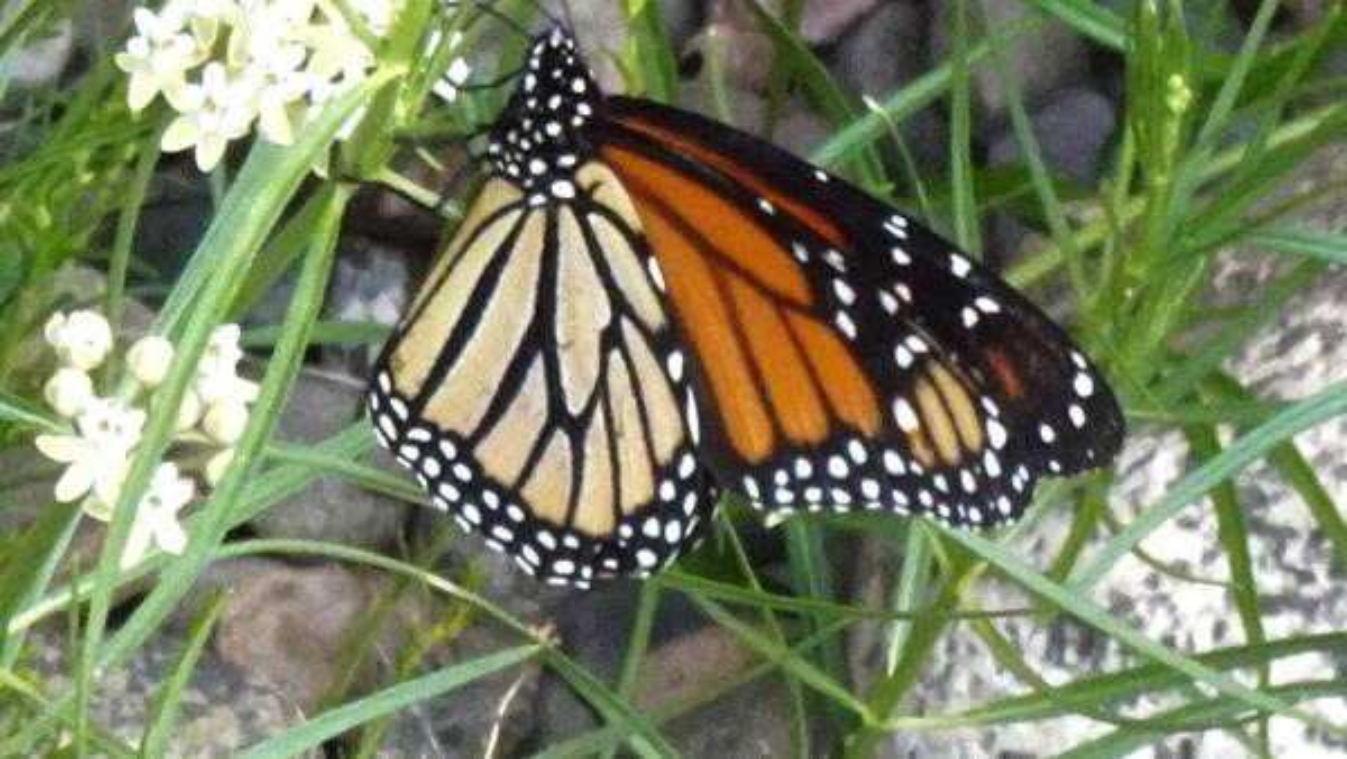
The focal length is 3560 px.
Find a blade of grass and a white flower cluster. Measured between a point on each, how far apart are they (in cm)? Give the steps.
Blade of grass: pixel (198, 324), depth ≈ 25.4 cm
White flower cluster: pixel (126, 423), depth ≈ 27.0 cm
Offset in the image plane ≈ 1.0 cm
Depth offset = 27.0 - 25.4 = 1.6 cm
Straight-line distance = √(offset in the image plane² + depth offset²) = √(1.0² + 1.6²) = 1.9 cm
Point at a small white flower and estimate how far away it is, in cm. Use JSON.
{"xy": [95, 450], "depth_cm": 26.9}
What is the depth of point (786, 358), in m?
0.351
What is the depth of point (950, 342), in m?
0.337
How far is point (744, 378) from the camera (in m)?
0.355
